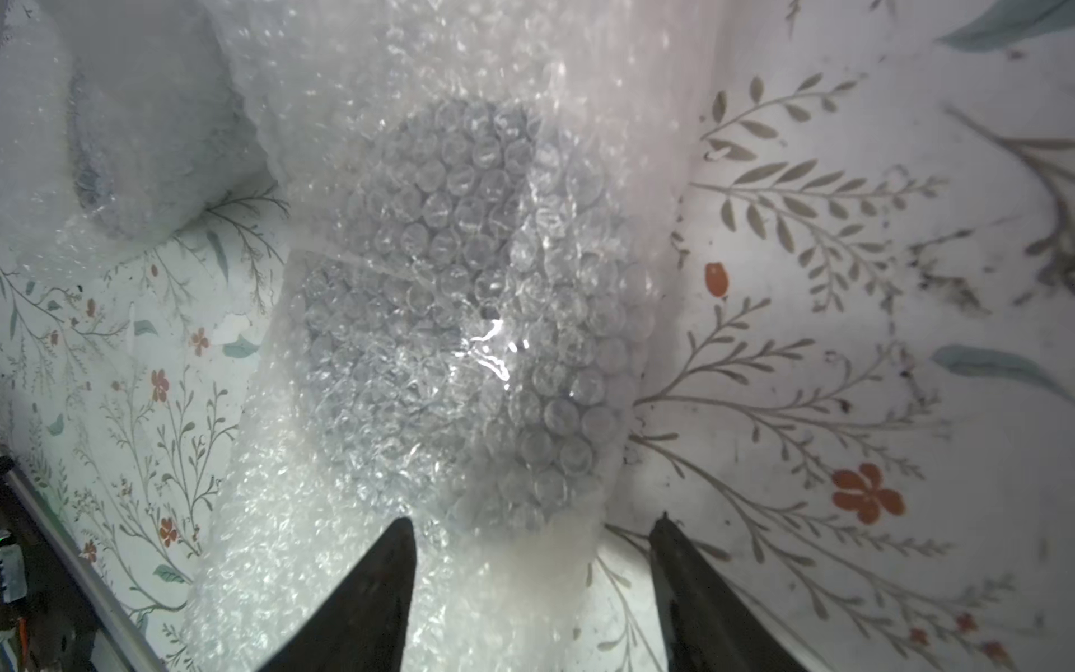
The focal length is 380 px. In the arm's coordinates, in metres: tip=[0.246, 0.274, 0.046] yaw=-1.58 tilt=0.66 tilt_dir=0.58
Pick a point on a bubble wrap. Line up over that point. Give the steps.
Bubble wrap: pixel (129, 141)
Where the gripper would land: (574, 500)
Error right in the picture ≈ -0.167 m
Error up in the picture ≈ 0.124 m
Picture right, in the arm's axes = (cos(yaw), sin(yaw)) = (cos(-1.58), sin(-1.58)) = (-0.009, -1.000)
Picture up, in the arm's axes = (-sin(yaw), cos(yaw)) = (1.000, -0.009)
Move = error right · picture right + error up · picture up = -0.167 · (-0.009, -1.000) + 0.124 · (1.000, -0.009) = (0.126, 0.166) m
Goal = tip + move = (0.246, 0.274) + (0.126, 0.166) = (0.372, 0.440) m
Distance to move = √(0.126² + 0.166²) = 0.208 m
Lined up to begin with (within 0.02 m)? 0.208 ≥ 0.02, so no
